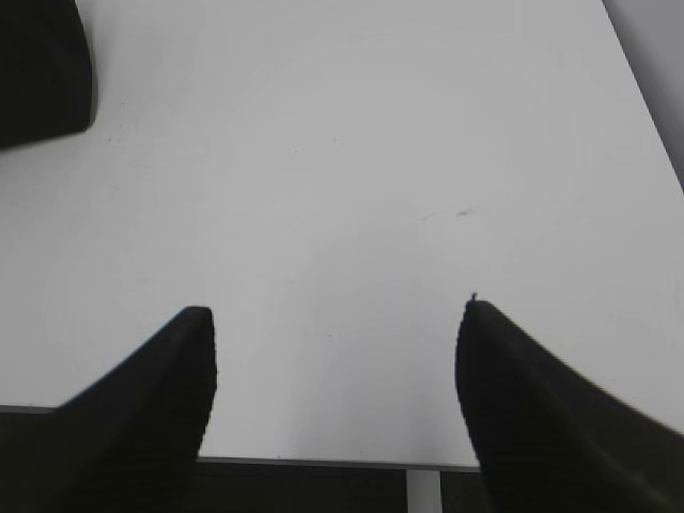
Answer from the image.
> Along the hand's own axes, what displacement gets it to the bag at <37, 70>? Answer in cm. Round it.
left 22; up 2; forward 32
